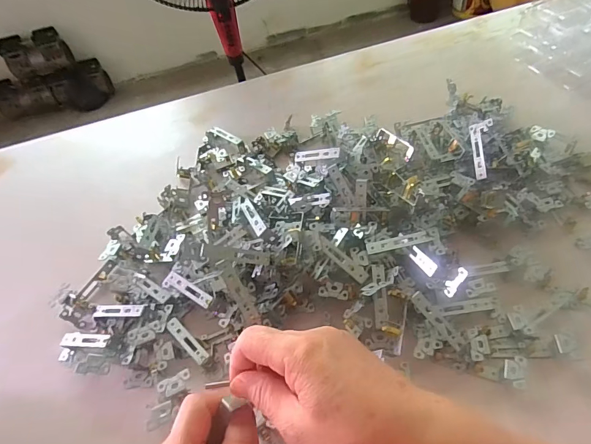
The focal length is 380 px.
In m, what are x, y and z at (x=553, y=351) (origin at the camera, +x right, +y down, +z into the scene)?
(0.263, 0.132, 0.362)

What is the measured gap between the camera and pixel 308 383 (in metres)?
0.23

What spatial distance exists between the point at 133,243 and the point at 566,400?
0.53 meters

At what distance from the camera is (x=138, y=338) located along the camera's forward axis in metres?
0.44

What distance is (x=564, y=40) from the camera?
0.59m

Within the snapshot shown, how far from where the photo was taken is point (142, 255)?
0.50 meters

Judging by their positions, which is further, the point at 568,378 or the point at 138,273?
the point at 138,273

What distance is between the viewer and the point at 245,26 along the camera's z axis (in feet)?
8.45

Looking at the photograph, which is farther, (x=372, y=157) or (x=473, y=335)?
(x=372, y=157)

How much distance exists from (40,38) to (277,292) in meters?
2.41

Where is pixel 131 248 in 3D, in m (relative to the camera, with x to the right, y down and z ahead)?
(-0.210, 0.034, 0.515)

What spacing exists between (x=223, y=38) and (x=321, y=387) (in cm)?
107.2

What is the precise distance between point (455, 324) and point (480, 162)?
8.32 inches

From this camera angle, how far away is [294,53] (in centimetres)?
236.4

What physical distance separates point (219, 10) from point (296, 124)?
576 mm

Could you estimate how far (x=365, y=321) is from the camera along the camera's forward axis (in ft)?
1.33

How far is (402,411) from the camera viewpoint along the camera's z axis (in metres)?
0.22

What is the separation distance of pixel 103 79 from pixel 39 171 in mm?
1897

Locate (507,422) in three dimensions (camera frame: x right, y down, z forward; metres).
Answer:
(0.205, 0.193, 0.347)

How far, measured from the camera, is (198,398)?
285 mm

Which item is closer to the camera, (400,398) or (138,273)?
(400,398)

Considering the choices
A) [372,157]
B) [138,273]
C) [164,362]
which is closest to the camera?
[164,362]

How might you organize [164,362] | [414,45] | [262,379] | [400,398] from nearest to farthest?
[400,398] → [262,379] → [164,362] → [414,45]
